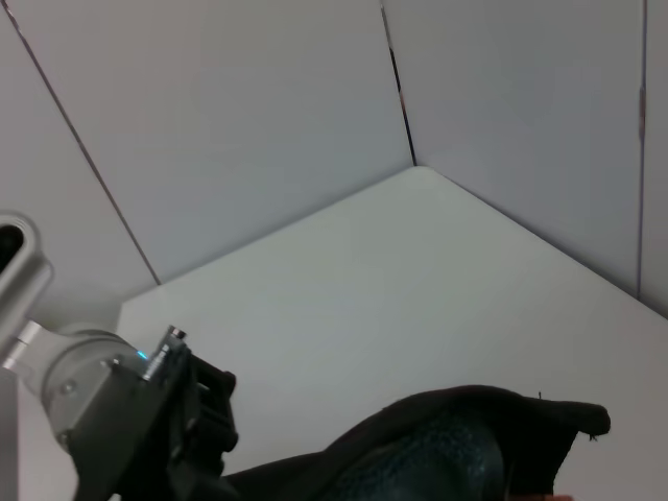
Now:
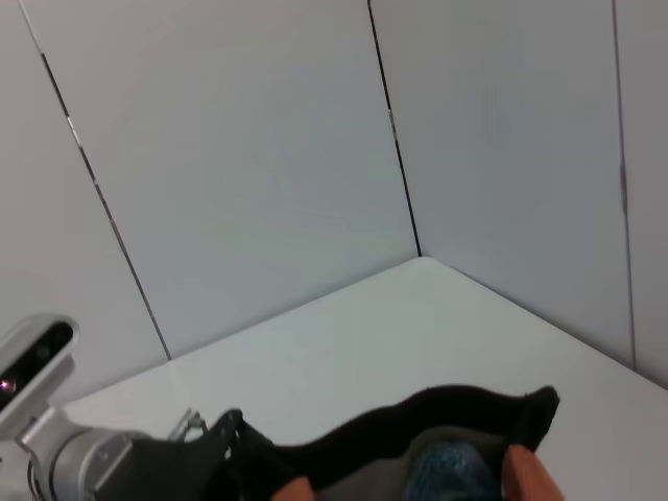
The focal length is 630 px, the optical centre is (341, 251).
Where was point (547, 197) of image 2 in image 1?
[555, 115]
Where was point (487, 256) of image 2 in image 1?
[487, 170]
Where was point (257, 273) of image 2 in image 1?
[243, 193]
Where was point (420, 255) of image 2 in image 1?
[415, 164]
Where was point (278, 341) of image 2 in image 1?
[269, 265]
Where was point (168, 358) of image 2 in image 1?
[157, 283]
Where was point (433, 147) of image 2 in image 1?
[429, 50]
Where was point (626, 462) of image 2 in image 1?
[627, 401]
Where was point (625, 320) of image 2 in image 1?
[632, 248]
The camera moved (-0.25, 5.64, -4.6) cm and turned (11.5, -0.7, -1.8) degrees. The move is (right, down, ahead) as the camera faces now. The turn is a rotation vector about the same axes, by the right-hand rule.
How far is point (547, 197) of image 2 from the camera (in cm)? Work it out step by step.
Same point in image 1: (555, 115)
Lens distortion: small
Corrected for the turn = (555, 115) rotated by (-11.5, 0.7, 1.8) degrees = (561, 250)
Disparity in y = 250 - 197 = 53 px
Pixels from centre = 250 - 251 = -1 px
Depth = (focal length * move down - pixels from centre * move ahead) / disparity = (630 * 5.64 - (-1) * (-4.6)) / 53 = (3553.2 - 4.6) / 53 = 3548.6 / 53 = 67.0 cm
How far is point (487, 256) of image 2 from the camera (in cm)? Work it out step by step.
Same point in image 1: (487, 170)
Lens distortion: small
Corrected for the turn = (487, 170) rotated by (-11.5, 0.7, 1.8) degrees = (495, 302)
Disparity in y = 302 - 256 = 46 px
Pixels from centre = 302 - 251 = 51 px
Depth = (focal length * move down - pixels from centre * move ahead) / disparity = (630 * 5.64 - 51 * (-4.6)) / 46 = (3553.2 - (-234.6)) / 46 = 3787.8 / 46 = 82.3 cm
